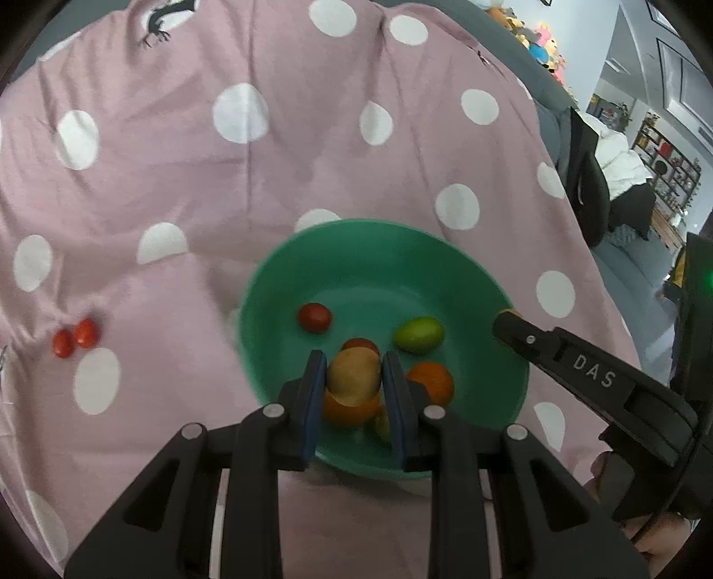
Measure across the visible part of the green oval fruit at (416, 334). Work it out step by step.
True span ≈ 3.4 cm
Endpoints: (408, 320), (428, 353)
Apparent span = √((428 − 408)² + (353 − 320)²) = 39 px
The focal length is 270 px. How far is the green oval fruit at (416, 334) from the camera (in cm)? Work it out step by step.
Distance = focal length × true span / apparent span = 270 × 3.4 / 39 = 23.5 cm
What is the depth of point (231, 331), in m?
0.190
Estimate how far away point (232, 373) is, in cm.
17.4
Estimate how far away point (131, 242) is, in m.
0.240
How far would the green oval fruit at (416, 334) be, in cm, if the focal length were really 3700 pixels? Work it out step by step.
Distance = focal length × true span / apparent span = 3700 × 3.4 / 39 = 322.6 cm
